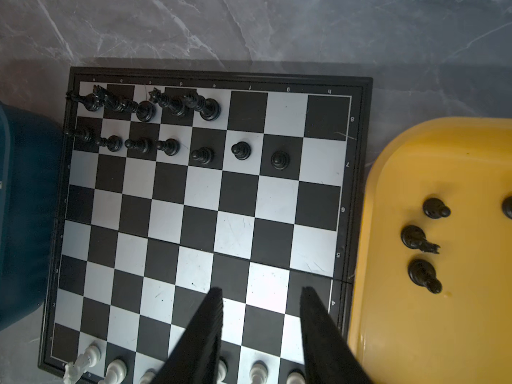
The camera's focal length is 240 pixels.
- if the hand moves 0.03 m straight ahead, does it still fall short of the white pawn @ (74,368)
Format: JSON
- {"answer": true}
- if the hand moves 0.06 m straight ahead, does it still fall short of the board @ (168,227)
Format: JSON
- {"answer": true}
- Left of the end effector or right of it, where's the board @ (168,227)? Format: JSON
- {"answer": "left"}
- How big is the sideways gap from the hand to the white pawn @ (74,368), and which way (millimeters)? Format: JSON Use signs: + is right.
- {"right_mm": -176}
